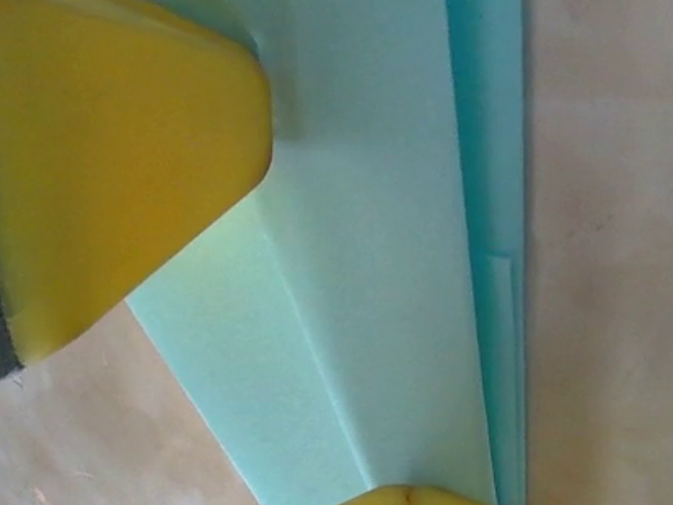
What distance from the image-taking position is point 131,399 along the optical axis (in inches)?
5.47

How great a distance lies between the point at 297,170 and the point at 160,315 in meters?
0.048

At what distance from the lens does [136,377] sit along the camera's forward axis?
13.6 centimetres

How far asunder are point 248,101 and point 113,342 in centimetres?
7.8

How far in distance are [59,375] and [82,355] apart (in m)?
0.015

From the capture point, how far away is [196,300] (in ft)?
0.371

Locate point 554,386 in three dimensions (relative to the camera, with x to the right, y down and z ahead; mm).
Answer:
(26, 16, 73)

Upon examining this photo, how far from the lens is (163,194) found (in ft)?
0.236

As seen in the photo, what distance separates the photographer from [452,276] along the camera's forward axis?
0.078m

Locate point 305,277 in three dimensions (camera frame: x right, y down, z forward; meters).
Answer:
(-0.004, 0.004, 0.094)

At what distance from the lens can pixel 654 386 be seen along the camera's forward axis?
6.5 cm

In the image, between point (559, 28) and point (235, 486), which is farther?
point (235, 486)

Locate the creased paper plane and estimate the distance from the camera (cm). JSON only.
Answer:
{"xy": [372, 207], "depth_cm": 8.3}

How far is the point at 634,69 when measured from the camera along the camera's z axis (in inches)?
2.35

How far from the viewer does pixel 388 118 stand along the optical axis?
0.078 metres

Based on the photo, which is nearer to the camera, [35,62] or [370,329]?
[35,62]

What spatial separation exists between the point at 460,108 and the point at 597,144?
0.016 metres

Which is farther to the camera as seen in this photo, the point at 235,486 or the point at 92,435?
the point at 92,435
